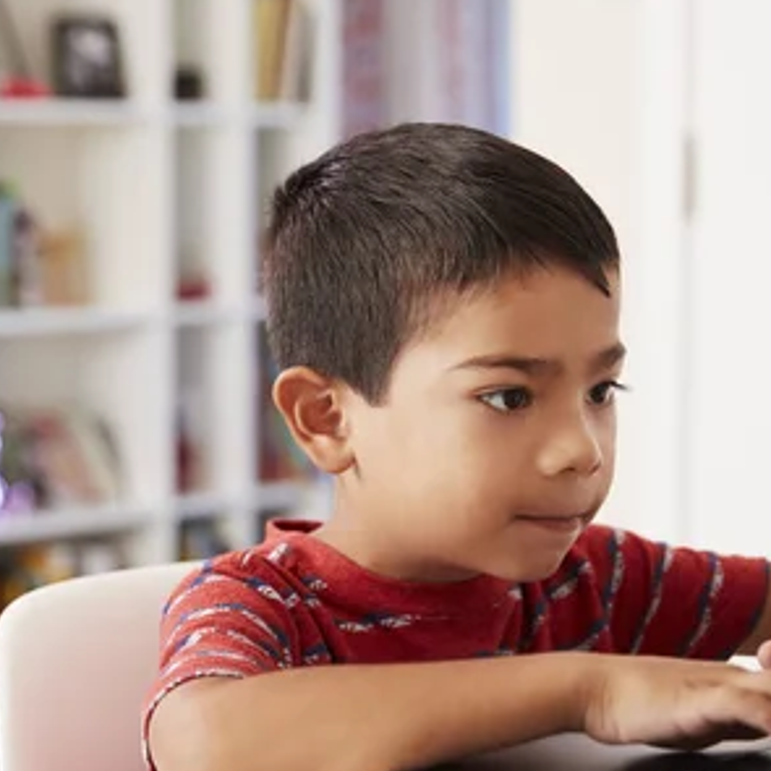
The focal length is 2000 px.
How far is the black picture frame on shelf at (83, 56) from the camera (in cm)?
414.8
